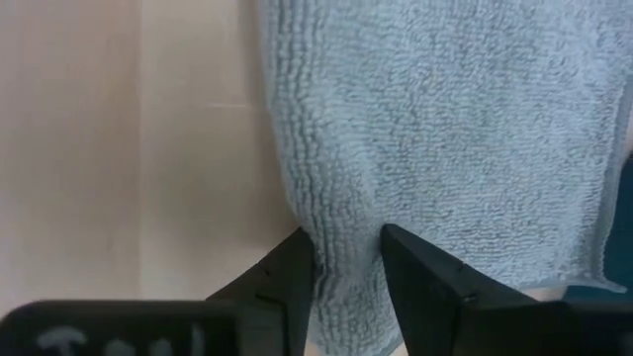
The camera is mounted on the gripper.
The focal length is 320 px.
<question>Estimate the true distance between pixel 113,319 and pixel 313,248.
A. 1.3 inches B. 2.4 inches</question>
<answer>B. 2.4 inches</answer>
<question>How far away does pixel 281,119 sit from the point where this was shot?
A. 1.7 inches B. 7.6 inches C. 3.5 inches</question>
<answer>C. 3.5 inches</answer>
<question>From the camera's viewpoint, is pixel 439,195 closer in than pixel 68,58?
A. No B. Yes</question>
<answer>A. No</answer>
<question>Check whether pixel 113,319 lies at a greater depth than pixel 385,328.
A. No B. Yes</question>
<answer>A. No</answer>
<question>Estimate depth: pixel 124,154.
A. 3.1 inches B. 1.4 inches C. 2.1 inches D. 4.6 inches</question>
<answer>A. 3.1 inches</answer>
